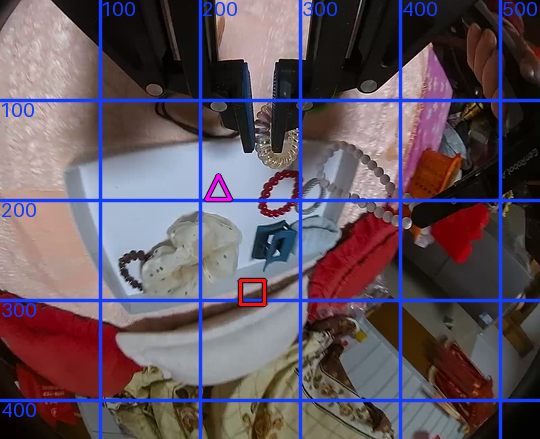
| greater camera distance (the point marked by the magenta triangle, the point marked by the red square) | the point marked by the red square |
